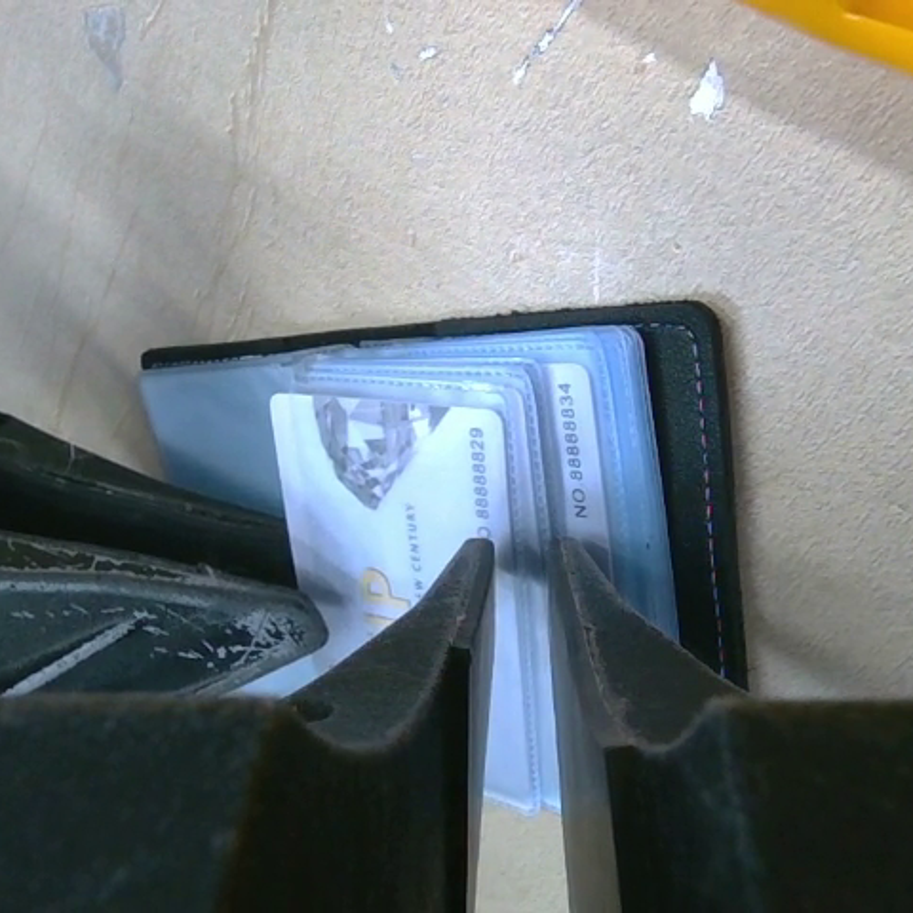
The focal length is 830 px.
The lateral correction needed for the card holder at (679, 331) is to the right.
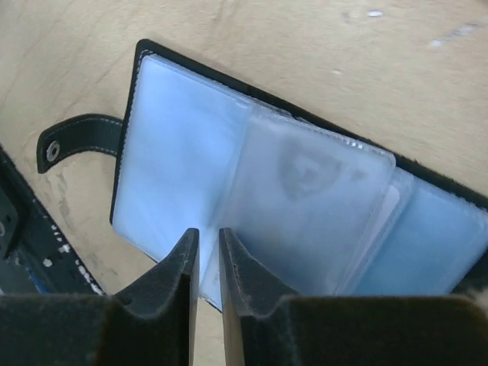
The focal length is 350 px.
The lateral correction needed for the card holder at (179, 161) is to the left.
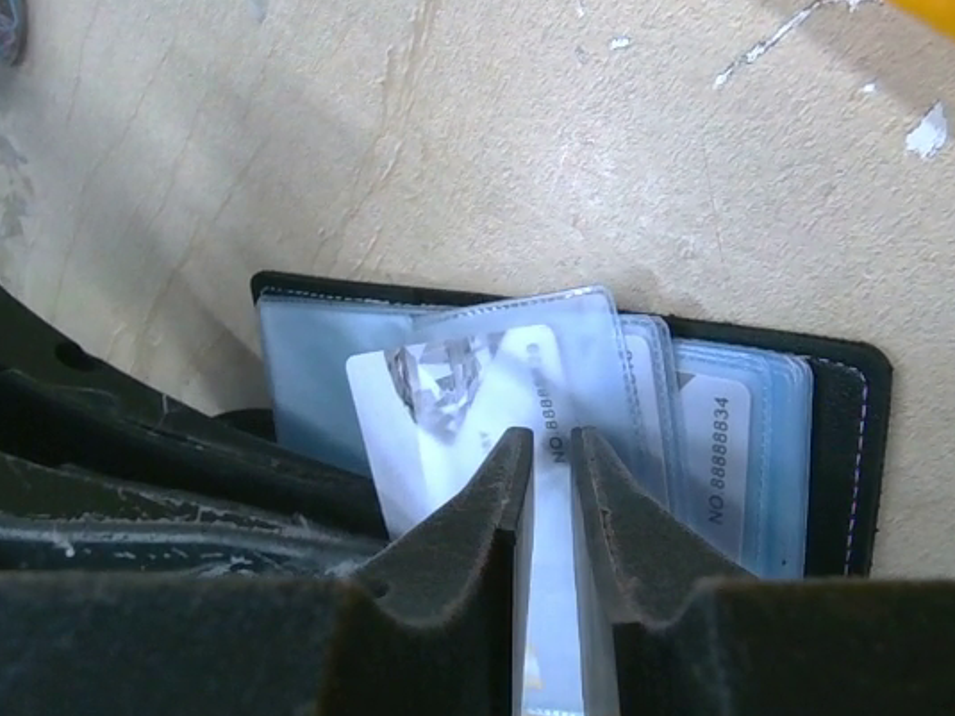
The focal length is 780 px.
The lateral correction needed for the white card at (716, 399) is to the right.
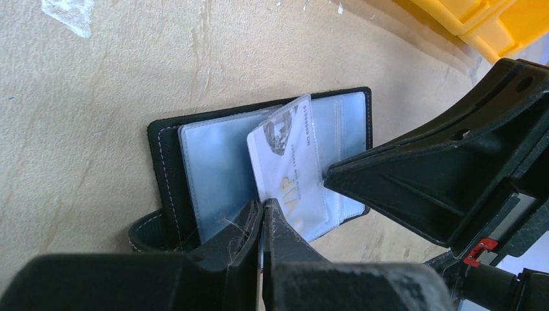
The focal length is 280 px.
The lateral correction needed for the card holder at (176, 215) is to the left.
